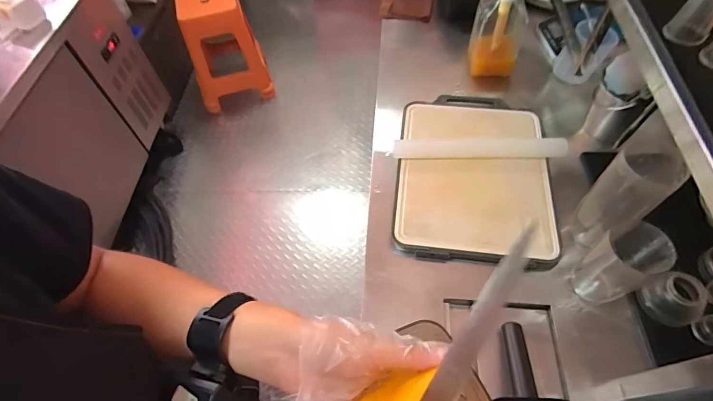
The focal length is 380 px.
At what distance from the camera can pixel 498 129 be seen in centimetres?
84.7

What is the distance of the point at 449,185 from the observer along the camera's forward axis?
2.491 feet

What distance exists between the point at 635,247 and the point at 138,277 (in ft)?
2.225

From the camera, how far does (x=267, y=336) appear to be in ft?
0.989

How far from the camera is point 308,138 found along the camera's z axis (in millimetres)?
1925

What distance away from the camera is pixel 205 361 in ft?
1.018

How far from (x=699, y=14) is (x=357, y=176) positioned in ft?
4.384

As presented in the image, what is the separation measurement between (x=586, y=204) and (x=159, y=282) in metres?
0.663

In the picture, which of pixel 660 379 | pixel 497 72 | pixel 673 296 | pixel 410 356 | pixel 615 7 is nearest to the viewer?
pixel 410 356

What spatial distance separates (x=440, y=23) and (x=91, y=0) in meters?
1.164

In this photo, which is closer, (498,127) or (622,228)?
(622,228)

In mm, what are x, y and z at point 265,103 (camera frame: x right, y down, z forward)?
(-485, -518, 2028)

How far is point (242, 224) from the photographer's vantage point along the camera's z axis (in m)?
1.649

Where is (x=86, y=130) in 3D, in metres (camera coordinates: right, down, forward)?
(-0.992, -0.257, 1.390)

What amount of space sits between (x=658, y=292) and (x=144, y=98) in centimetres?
184.7

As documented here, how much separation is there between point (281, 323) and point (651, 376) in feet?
1.711

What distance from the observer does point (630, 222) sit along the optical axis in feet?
2.004

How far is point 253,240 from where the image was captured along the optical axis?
5.243 ft

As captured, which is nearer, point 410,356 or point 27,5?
point 410,356

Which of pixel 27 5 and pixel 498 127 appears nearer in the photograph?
pixel 498 127

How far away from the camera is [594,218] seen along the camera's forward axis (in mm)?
663

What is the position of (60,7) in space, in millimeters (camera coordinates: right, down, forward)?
(-1236, -806, 1582)

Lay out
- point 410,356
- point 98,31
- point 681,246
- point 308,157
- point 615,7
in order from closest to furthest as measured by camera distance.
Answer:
point 410,356 < point 615,7 < point 681,246 < point 98,31 < point 308,157
